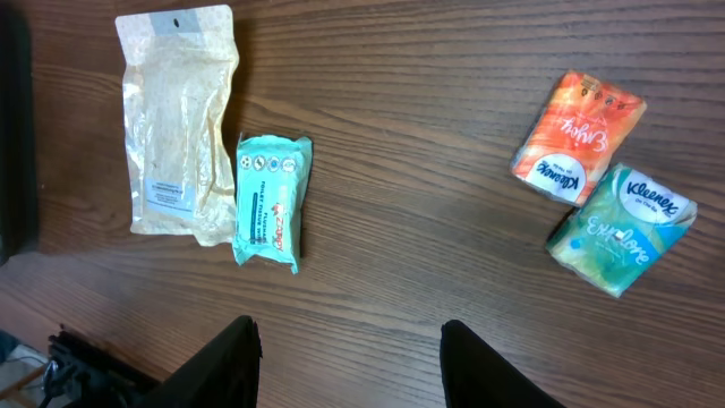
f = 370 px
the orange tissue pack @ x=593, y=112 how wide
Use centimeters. 4.9 centimeters
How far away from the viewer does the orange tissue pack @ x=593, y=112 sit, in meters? 0.230 meters
